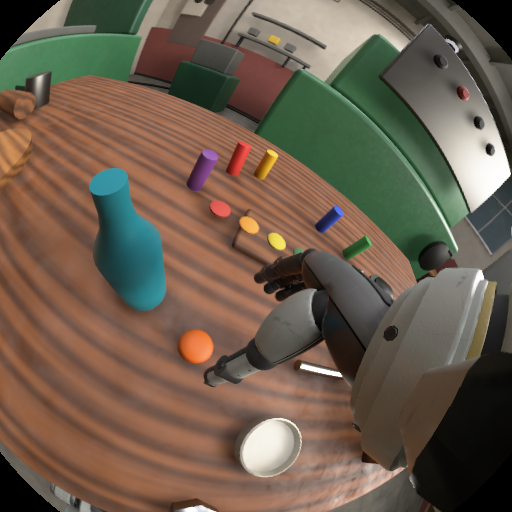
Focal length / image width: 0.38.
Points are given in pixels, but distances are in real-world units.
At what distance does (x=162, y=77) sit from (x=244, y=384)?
6.316 meters

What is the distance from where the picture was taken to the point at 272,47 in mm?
2372

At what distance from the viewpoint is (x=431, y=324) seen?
26 mm

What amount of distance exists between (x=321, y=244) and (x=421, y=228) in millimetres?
1518

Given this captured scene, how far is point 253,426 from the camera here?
185mm

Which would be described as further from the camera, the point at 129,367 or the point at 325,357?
the point at 325,357

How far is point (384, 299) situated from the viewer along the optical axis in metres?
0.057

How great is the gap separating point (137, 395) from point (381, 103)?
171.4 cm

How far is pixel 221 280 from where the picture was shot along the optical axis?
0.305m

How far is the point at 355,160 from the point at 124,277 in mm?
1413

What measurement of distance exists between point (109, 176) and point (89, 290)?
0.622 ft

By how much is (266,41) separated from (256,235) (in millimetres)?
5291

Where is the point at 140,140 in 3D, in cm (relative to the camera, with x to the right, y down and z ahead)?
(-30.6, -30.6, 38.7)

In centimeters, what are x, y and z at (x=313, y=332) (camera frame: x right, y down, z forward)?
(2.3, 3.0, 7.0)

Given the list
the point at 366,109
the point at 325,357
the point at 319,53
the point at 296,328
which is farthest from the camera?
the point at 319,53

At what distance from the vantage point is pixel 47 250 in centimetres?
16.8

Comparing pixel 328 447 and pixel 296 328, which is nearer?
pixel 296 328

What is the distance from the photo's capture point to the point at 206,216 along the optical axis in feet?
1.187

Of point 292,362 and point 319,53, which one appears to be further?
point 319,53

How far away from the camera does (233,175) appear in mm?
477

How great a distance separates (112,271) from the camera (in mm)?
124

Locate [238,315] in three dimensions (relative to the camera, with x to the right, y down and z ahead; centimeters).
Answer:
(-2.7, 9.1, 28.6)

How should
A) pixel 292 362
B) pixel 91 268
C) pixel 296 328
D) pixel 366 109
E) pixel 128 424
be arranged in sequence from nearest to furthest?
pixel 296 328 < pixel 128 424 < pixel 91 268 < pixel 292 362 < pixel 366 109
